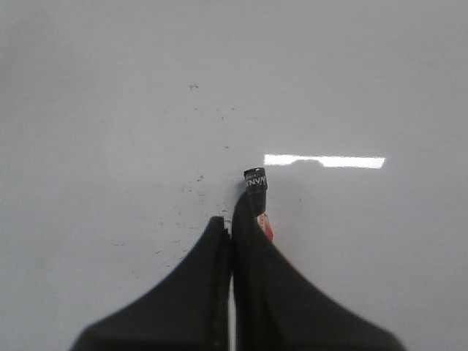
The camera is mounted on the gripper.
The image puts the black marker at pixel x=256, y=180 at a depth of 13.3 inches.
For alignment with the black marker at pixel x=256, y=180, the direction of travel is right.
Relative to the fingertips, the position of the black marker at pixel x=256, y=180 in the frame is higher.
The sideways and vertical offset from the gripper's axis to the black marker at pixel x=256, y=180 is 0.9 inches to the right and 2.5 inches down.
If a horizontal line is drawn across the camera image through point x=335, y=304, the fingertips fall above it.
